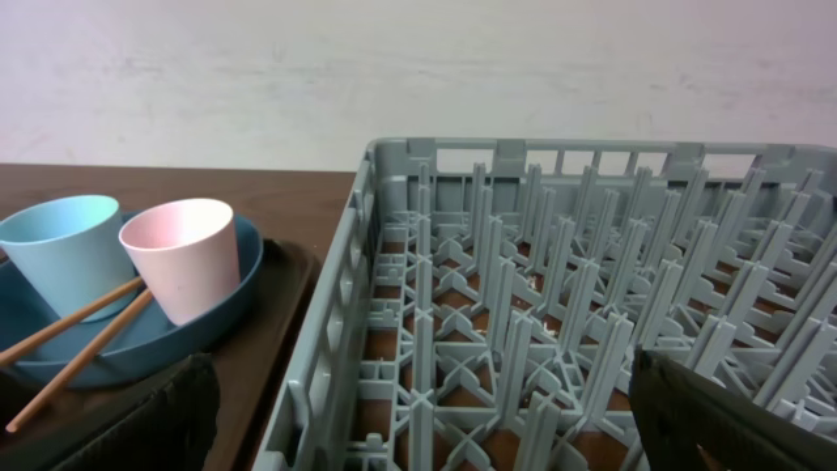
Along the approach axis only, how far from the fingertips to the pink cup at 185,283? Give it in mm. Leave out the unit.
183

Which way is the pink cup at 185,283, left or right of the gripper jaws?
left

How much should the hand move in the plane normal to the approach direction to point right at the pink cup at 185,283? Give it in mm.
163 to the left / 84 down

